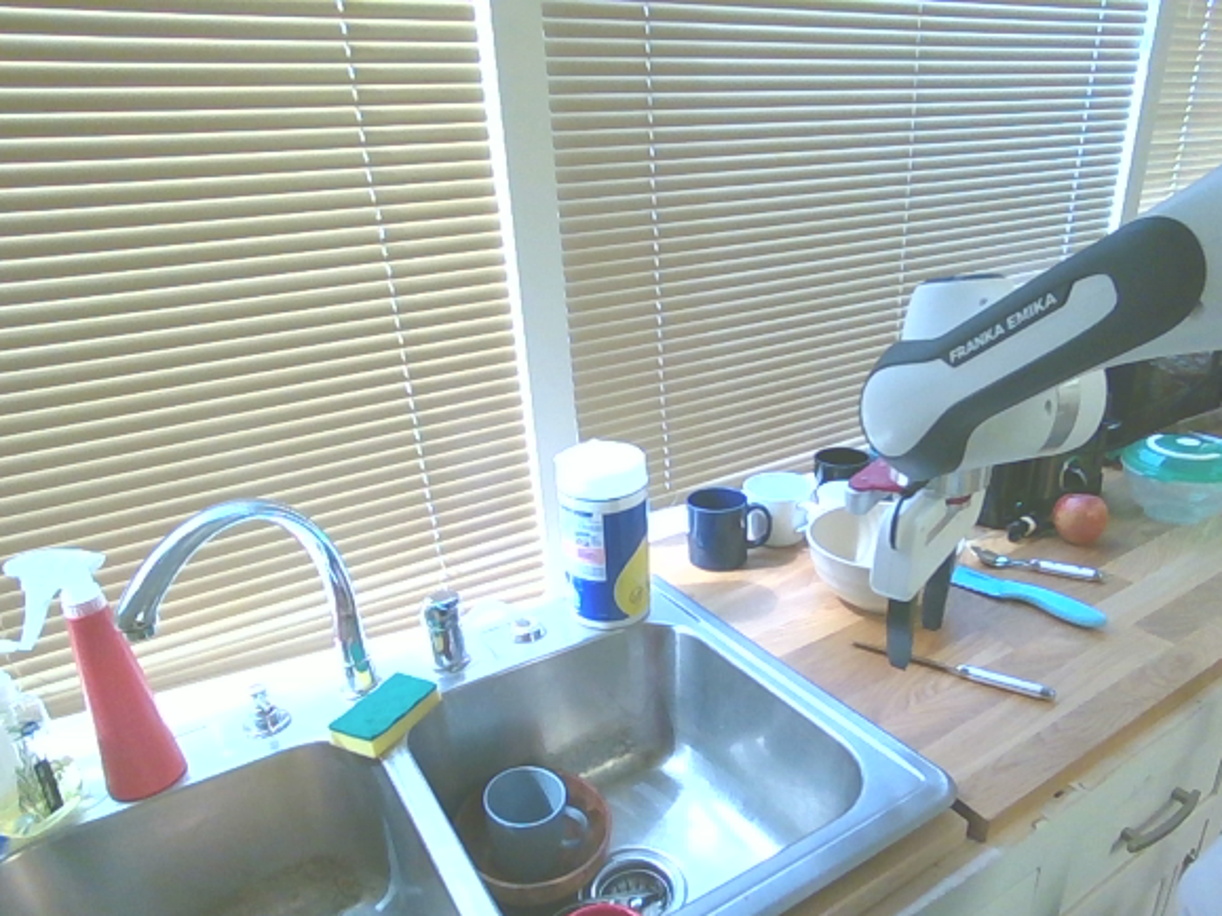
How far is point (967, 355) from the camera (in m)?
0.527
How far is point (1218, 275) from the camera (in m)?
0.412
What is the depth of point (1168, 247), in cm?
42.0
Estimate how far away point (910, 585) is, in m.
0.693
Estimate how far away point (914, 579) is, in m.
0.699
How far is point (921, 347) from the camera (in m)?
0.569
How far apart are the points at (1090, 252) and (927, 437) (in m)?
0.153
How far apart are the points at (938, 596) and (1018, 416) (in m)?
0.295
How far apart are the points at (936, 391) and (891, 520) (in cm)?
15.0
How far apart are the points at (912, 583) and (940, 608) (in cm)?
15.8
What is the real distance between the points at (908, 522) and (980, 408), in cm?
17.0
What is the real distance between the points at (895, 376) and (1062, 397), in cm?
11.9
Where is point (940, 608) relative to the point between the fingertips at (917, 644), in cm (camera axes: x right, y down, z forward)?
2.9, -3.3, 1.6
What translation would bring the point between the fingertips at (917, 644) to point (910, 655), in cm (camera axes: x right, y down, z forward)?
-2.2, 0.2, -4.9
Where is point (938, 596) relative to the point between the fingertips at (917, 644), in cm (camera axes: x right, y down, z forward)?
2.5, -4.6, 1.3
